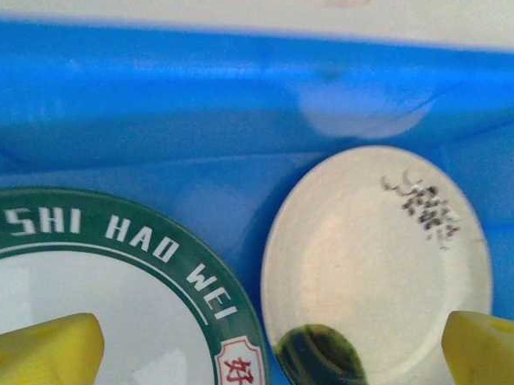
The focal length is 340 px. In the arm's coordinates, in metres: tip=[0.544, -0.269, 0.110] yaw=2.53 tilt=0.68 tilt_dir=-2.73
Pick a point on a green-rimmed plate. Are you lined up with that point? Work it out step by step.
Green-rimmed plate: at (70, 252)
Going straight down, the gripper lands at: (216, 298)
Gap right in the picture ≈ -0.059 m
Gap up in the picture ≈ 0.021 m
Picture right, in the arm's axes = (cos(yaw), sin(yaw)) = (cos(2.53), sin(2.53)) = (-0.819, 0.574)
Picture up, in the arm's axes = (-sin(yaw), cos(yaw)) = (-0.574, -0.819)
Move = gap right · picture right + gap up · picture up = -0.059 · (-0.819, 0.574) + 0.021 · (-0.574, -0.819) = (0.036, -0.051) m
New position = tip + move = (0.544, -0.269) + (0.036, -0.051) = (0.580, -0.320) m
Length of the move = √(0.036² + (-0.051)²) = 0.062 m
Lined up (within 0.02 m)? 0.062 ≥ 0.02, so no
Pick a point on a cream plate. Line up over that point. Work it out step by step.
Cream plate: at (375, 249)
Going straight down, the gripper lands at: (216, 298)
Gap right in the picture ≈ 0.100 m
Gap up in the picture ≈ 0.020 m
Picture right, in the arm's axes = (cos(yaw), sin(yaw)) = (cos(2.53), sin(2.53)) = (-0.819, 0.574)
Picture up, in the arm's axes = (-sin(yaw), cos(yaw)) = (-0.574, -0.819)
Move = gap right · picture right + gap up · picture up = 0.100 · (-0.819, 0.574) + 0.020 · (-0.574, -0.819) = (-0.093, 0.041) m
New position = tip + move = (0.544, -0.269) + (-0.093, 0.041) = (0.451, -0.228) m
Length of the move = √((-0.093)² + 0.041²) = 0.102 m
Already lined up (within 0.02 m)? 0.102 ≥ 0.02, so no
